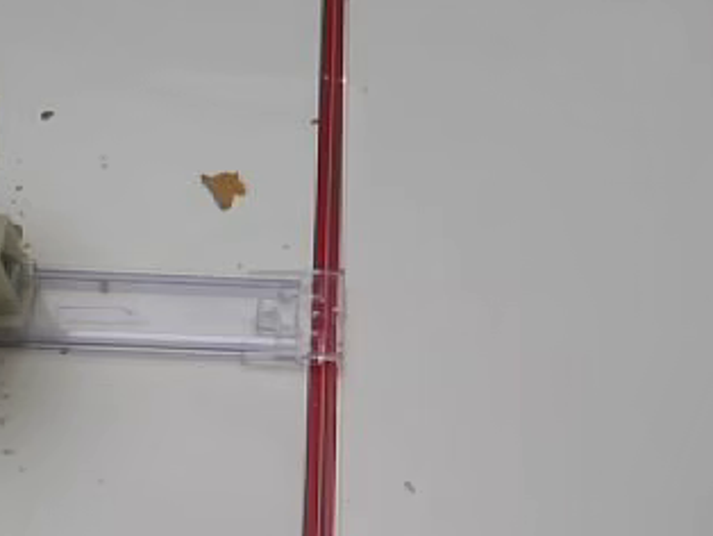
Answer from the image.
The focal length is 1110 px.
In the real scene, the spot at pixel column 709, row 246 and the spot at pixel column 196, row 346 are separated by 20.5cm, point to point.
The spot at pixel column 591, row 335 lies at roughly 41.3cm from the camera.
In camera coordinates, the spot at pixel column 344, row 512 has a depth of 36.4cm.
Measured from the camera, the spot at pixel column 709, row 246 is 44.2cm away.
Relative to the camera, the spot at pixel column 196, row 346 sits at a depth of 40.0cm.
